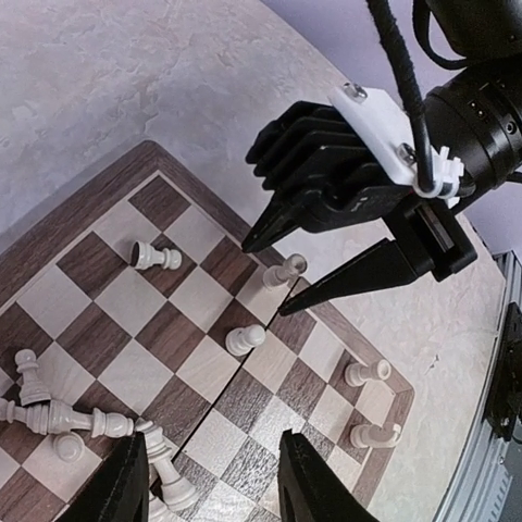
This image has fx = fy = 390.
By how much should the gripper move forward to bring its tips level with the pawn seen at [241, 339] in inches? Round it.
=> 4 in
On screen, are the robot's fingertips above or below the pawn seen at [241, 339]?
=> below
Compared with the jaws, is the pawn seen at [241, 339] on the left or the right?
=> right
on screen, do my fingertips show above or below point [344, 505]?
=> above
